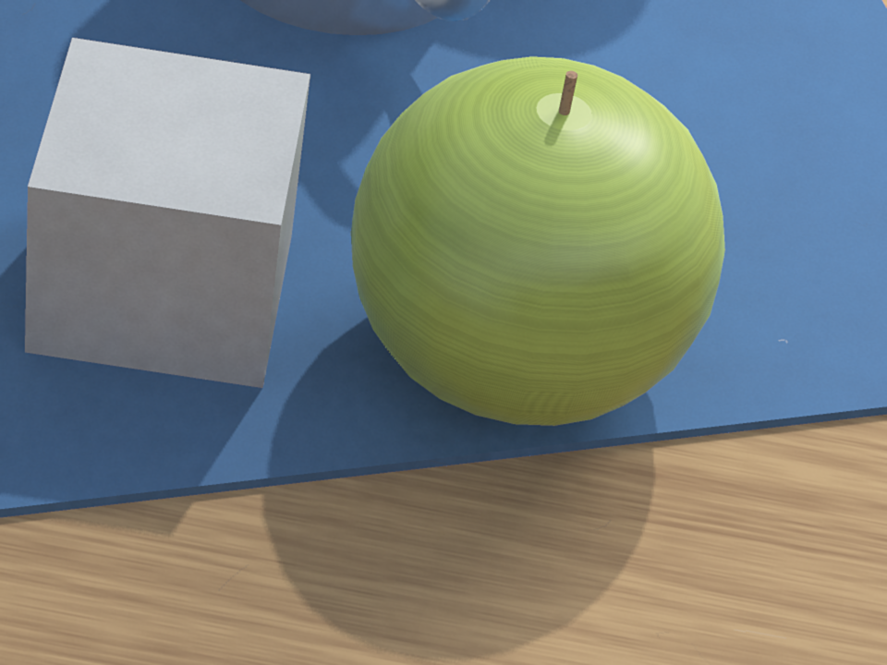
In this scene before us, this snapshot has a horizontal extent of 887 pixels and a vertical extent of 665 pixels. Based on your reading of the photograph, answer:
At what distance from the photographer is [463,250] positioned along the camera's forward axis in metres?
0.544

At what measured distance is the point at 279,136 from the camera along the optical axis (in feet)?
1.888

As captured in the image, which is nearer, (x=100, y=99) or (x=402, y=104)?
(x=100, y=99)

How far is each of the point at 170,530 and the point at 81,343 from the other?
51mm

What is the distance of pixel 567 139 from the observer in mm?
549

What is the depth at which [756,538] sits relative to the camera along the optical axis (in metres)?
0.582

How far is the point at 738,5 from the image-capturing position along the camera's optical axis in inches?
28.05

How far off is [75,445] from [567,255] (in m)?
0.118

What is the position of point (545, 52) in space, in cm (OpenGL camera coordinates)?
(2.7, 7.3, -68.8)

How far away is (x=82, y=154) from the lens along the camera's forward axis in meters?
0.563

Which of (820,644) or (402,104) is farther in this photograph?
(402,104)

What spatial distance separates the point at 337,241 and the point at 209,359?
5.7 centimetres

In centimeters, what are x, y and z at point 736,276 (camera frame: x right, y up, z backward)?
(7.1, 1.4, -63.7)

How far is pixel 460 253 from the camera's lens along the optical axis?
0.544 meters

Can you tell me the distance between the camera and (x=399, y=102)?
0.667m

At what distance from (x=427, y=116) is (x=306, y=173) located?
88 millimetres

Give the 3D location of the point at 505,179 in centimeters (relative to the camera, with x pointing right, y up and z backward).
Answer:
(1.3, 3.2, -54.4)

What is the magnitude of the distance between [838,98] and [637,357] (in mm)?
162

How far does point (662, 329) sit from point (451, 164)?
0.057m

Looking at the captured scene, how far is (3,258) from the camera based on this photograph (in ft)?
2.001

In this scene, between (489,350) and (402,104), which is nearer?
(489,350)
